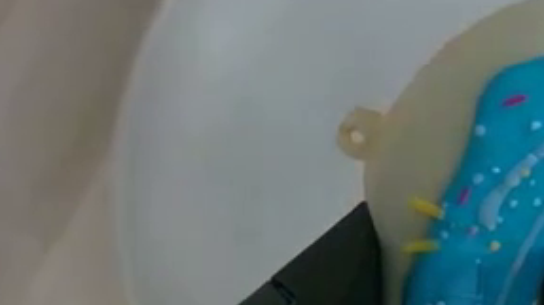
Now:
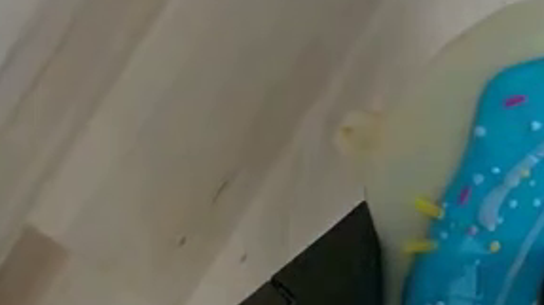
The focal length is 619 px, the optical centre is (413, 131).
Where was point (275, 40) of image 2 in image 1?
[126, 5]
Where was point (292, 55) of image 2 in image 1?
[142, 16]
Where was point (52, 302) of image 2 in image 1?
out of view
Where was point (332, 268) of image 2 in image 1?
on the gripper
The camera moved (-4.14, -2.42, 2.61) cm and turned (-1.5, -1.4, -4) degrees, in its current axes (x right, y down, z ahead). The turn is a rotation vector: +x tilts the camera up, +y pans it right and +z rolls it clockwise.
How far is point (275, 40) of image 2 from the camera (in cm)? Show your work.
In image 1: (126, 5)
Lens distortion: small
Corrected for the turn = (126, 5) rotated by (1.5, 1.4, 4) degrees = (152, -30)
Shift in x = 152 - 275 = -123 px
Pixels from centre = 152 - 413 = -261 px
Depth = (focal length * move right - pixels from centre * move ahead) / shift = (619 * (-4.14) - (-261) * 2.61) / (-123) = (-2562.66 - (-681.21)) / (-123) = -1881.45 / (-123) = 15.3 cm
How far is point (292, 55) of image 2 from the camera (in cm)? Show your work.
In image 1: (142, 16)
Lens distortion: small
Corrected for the turn = (142, 16) rotated by (1.5, 1.4, 4) degrees = (168, -18)
Shift in x = 168 - 292 = -124 px
Pixels from centre = 168 - 413 = -245 px
Depth = (focal length * move right - pixels from centre * move ahead) / shift = (619 * (-4.14) - (-245) * 2.61) / (-124) = (-2562.66 - (-639.45)) / (-124) = -1923.21 / (-124) = 15.5 cm
